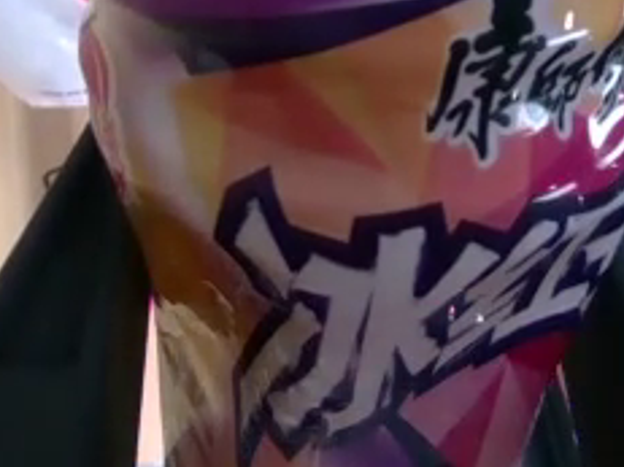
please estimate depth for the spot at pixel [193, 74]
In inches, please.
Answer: 2.8
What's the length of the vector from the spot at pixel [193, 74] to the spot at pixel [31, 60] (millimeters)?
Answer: 269
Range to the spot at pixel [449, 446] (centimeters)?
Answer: 9.5
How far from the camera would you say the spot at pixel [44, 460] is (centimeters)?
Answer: 7.3
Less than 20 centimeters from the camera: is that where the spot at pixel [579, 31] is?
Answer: Yes
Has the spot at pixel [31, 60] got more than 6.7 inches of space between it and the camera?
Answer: Yes
